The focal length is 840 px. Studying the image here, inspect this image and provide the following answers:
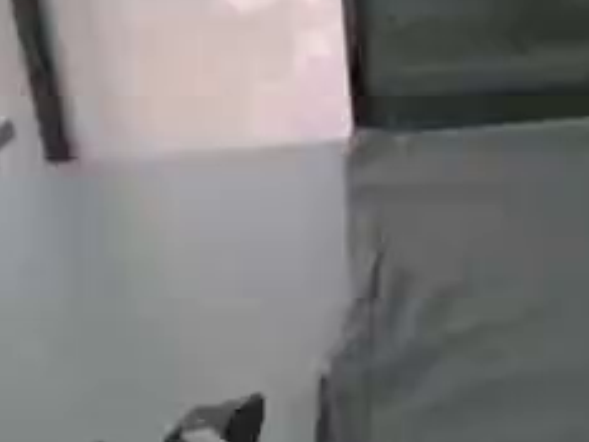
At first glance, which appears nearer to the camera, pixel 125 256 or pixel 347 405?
pixel 347 405

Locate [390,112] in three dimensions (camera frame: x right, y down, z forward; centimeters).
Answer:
(18.4, -20.5, 156.3)

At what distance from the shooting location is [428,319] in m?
0.39

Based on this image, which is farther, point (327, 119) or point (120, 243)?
point (327, 119)

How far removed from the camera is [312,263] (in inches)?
18.13

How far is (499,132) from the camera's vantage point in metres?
0.64

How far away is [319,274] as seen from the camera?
0.45m

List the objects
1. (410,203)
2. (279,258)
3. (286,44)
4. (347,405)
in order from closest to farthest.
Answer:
(347,405) < (279,258) < (410,203) < (286,44)

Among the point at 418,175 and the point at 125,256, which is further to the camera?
the point at 418,175

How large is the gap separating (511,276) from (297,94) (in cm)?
144.1

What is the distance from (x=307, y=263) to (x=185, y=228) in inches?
4.15

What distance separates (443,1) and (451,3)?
0.049 ft

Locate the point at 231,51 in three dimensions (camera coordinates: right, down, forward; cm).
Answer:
(-13.1, -36.3, 180.8)

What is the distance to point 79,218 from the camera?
22.71 inches

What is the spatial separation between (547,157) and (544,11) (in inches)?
39.68

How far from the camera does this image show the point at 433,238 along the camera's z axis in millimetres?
473

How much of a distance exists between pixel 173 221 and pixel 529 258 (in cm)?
23.4

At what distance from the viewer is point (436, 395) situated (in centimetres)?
32.7

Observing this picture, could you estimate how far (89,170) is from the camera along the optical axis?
2.212ft

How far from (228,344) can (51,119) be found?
1625mm

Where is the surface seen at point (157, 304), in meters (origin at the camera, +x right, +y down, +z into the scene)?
(-0.068, 0.043, 0.438)

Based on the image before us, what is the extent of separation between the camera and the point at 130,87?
1873 millimetres

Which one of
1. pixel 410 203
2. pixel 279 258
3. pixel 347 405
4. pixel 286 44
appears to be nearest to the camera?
pixel 347 405
